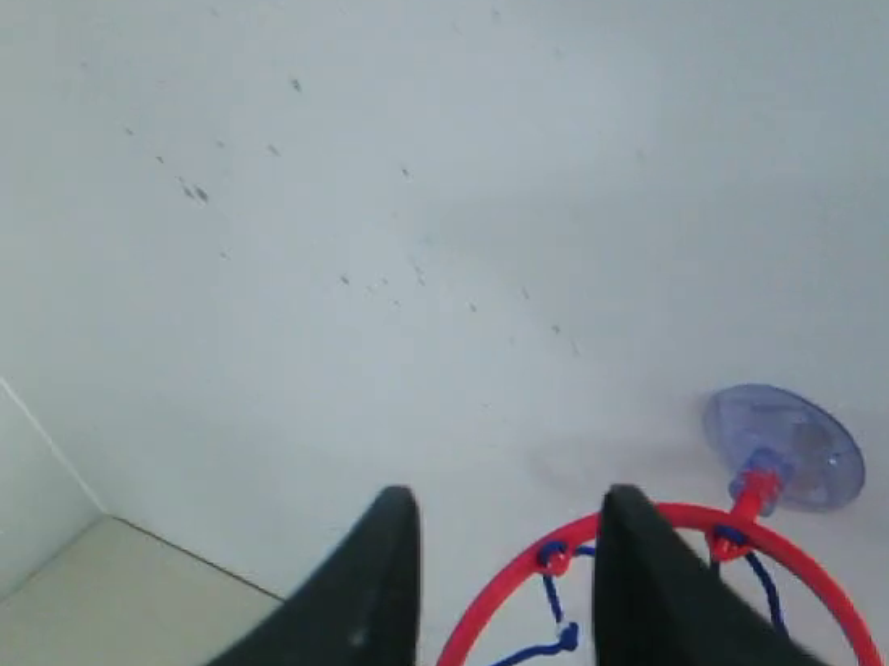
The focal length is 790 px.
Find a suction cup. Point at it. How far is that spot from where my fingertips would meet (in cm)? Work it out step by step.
Where the fingertips would meet: pixel (511, 542), depth ≈ 12.0 cm
Suction cup: pixel (784, 445), depth ≈ 20.0 cm
Ahead = object depth - fingertip depth = 20.0 - 12.0 = 8.0 cm
Right of the fingertips ≈ 6.8 cm
Down from the fingertips ≈ -0.3 cm
Total distance = √(ahead² + right² + down²) = √(8.0² + 6.8² + (-0.3)²) = 10.5 cm
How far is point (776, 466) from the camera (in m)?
0.201
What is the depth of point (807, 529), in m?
0.217
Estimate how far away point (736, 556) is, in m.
0.188
